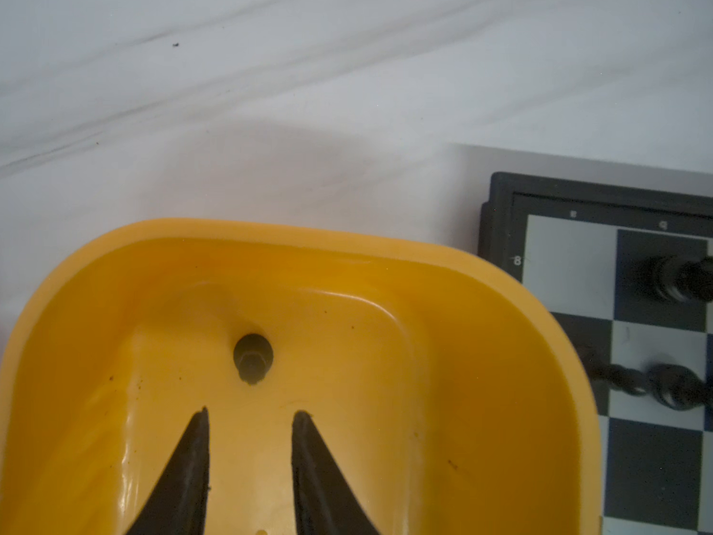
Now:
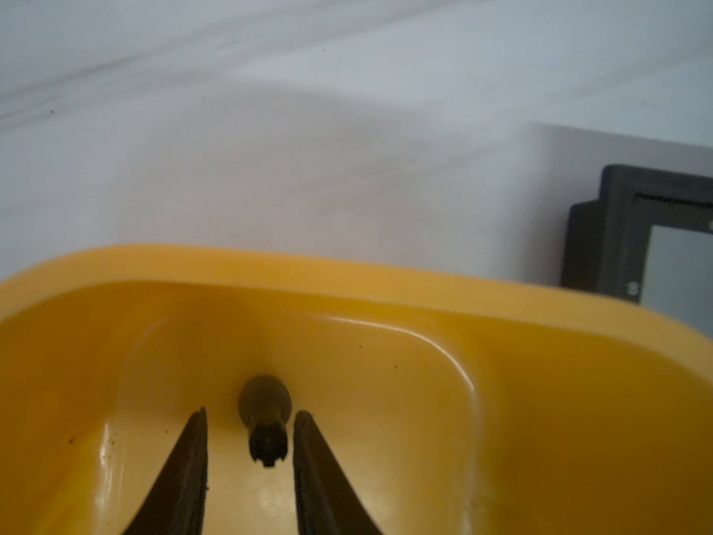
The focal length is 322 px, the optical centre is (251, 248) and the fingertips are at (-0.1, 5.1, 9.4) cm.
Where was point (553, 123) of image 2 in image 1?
[466, 143]
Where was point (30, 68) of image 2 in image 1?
[81, 112]
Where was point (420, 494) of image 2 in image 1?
[376, 428]
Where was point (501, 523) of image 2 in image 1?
[435, 445]
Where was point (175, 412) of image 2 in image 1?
[185, 364]
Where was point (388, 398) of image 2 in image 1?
[348, 351]
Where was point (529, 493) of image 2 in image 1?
[452, 418]
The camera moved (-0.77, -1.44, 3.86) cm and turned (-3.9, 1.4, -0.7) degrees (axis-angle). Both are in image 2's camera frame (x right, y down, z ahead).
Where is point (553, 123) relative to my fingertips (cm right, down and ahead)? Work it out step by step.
Match in image 1: (466, 143)
Lens distortion: small
Without the rotation = (466, 143) rotated by (3.9, -1.4, 0.7) degrees = (461, 123)
Disparity in x = 461 - 553 = -92 px
Pixels from centre = 461 - 251 = 210 px
Depth = (focal length * move right - pixels from centre * move ahead) / disparity = (322 * (-0.77) - 210 * 3.86) / (-92) = (-247.94 - 810.6) / (-92) = -1058.54 / (-92) = 11.5 cm
Right of the camera ~ 10.8 cm
Down from the camera ~ -4.2 cm
From the fingertips = (right, down, depth) - fingertips = (10.8, -4.2, 11.5) - (-0.1, 5.1, 9.4) = (10.9, -9.3, 2.1) cm
Is that point where the fingertips would close? no
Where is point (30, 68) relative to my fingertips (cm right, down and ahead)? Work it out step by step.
Match in image 1: (81, 112)
Lens distortion: small
Without the rotation = (81, 112) rotated by (3.9, -1.4, 0.7) degrees = (67, 81)
Disparity in x = 67 - 30 = 37 px
Pixels from centre = 67 - 251 = -184 px
Depth = (focal length * move right - pixels from centre * move ahead) / disparity = (322 * (-0.77) - (-184) * 3.86) / 37 = (-247.94 - (-710.24)) / 37 = 462.3 / 37 = 12.5 cm
Right of the camera ~ -8.6 cm
Down from the camera ~ -6.6 cm
From the fingertips = (right, down, depth) - fingertips = (-8.6, -6.6, 12.5) - (-0.1, 5.1, 9.4) = (-8.5, -11.7, 3.1) cm
Is that point where the fingertips would close? no
